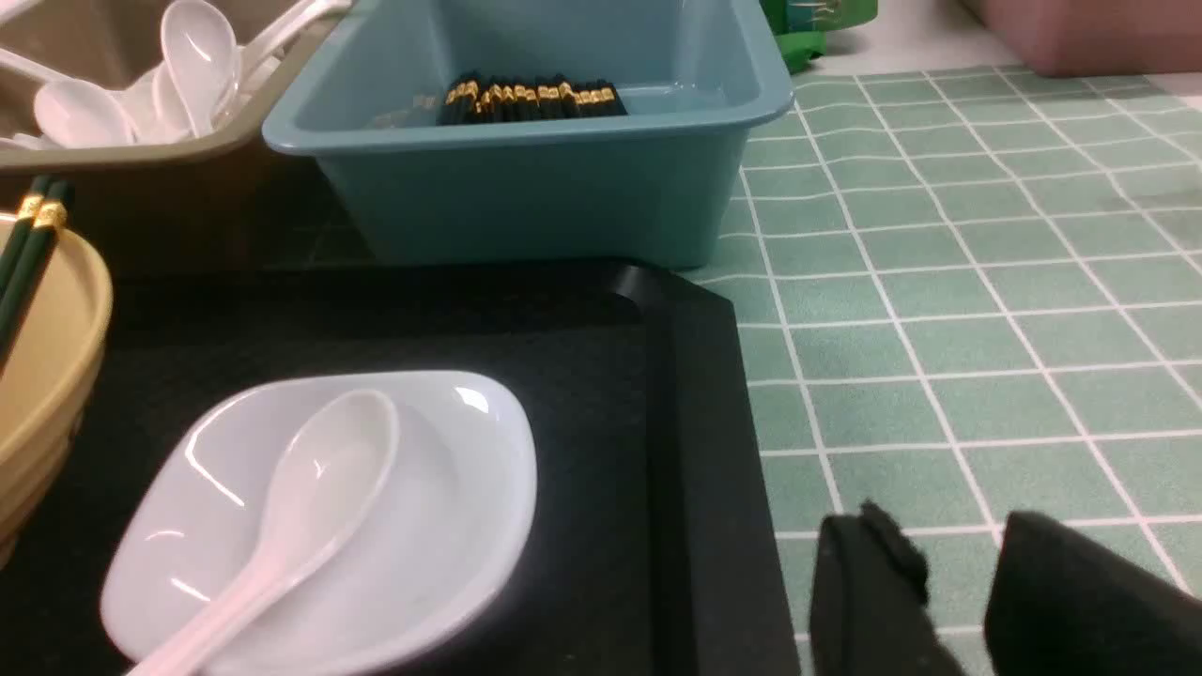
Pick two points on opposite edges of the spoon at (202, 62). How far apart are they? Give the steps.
Physical size ~ 4.0 cm
Edge pixels: (170, 76), (237, 48)
Size in pixels = sqrt((237 - 170)**2 + (76 - 48)**2) = 73 px
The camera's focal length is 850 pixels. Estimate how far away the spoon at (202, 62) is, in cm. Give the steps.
Depth = focal length * physical size / size in pixels = 850 * 4.0 / 73 = 46.6 cm
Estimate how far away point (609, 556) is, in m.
0.284
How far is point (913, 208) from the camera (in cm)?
46.2
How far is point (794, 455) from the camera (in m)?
0.320
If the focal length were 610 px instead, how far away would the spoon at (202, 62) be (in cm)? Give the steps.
Depth = focal length * physical size / size in pixels = 610 * 4.0 / 73 = 33.4 cm
